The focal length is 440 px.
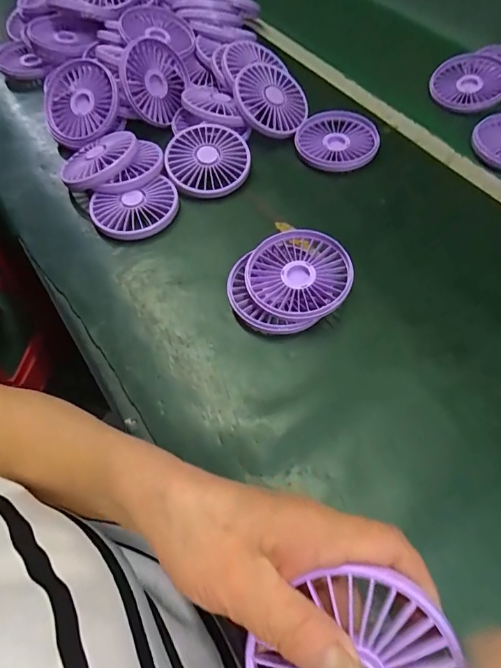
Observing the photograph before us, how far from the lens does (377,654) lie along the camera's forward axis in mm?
175

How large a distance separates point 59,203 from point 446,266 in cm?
39.4

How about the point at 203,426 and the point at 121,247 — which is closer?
the point at 203,426

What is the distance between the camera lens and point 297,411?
32.9cm

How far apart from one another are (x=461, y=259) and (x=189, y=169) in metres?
0.285

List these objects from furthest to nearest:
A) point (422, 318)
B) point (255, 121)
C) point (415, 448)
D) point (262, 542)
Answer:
point (255, 121), point (422, 318), point (415, 448), point (262, 542)

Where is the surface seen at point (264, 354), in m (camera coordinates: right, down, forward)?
(0.012, 0.017, 0.358)

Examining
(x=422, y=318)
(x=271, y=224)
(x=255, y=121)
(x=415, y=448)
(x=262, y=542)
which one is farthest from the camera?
(x=255, y=121)

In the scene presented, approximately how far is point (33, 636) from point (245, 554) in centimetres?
9.3

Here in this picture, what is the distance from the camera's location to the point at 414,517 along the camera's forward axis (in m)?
0.301

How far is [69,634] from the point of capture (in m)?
0.187

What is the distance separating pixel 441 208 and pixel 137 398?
1.123 feet

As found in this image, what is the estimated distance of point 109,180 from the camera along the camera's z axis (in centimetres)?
43.6

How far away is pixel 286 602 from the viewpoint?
172 millimetres

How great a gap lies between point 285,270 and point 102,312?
0.547 feet

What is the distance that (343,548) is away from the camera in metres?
0.180

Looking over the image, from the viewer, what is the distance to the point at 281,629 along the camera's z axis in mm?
166

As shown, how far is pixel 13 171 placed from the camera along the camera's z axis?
1.585ft

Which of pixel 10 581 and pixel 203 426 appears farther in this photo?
pixel 203 426

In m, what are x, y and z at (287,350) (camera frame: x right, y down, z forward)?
(0.030, 0.013, 0.359)

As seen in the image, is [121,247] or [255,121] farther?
[255,121]

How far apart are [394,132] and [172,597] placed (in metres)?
0.499

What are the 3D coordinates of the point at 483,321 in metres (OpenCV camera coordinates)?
(0.195, -0.010, 0.365)
